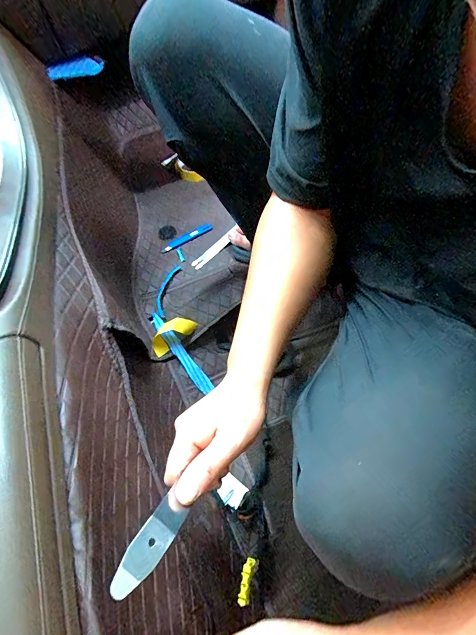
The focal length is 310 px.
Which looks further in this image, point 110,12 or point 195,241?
point 195,241

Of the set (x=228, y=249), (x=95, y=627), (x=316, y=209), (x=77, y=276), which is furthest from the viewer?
(x=228, y=249)

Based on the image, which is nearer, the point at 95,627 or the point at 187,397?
the point at 95,627

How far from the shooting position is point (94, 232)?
674mm

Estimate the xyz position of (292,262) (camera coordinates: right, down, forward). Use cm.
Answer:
(6.2, -6.2, 35.6)

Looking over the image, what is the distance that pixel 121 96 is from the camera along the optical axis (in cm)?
68.3

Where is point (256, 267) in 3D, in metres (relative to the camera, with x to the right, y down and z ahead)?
(0.023, -0.060, 0.381)

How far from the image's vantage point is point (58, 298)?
1.241 feet

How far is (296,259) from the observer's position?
355mm

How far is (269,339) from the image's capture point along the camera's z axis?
341mm

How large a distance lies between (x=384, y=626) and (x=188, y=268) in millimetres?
643

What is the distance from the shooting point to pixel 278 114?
13.07 inches

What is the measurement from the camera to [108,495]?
0.311m

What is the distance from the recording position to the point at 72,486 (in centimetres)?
26.2

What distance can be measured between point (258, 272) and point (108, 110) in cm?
59.1

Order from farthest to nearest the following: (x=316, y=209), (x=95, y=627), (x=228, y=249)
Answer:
(x=228, y=249) → (x=316, y=209) → (x=95, y=627)

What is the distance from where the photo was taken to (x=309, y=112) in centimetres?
28.5

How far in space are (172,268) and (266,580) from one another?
23.61 inches

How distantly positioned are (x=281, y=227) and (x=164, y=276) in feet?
1.325

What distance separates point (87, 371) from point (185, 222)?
21.27 inches

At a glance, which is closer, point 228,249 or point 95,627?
point 95,627

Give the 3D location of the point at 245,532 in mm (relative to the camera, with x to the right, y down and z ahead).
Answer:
(12, 358, 523)

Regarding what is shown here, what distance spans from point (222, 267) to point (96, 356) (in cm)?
39.7
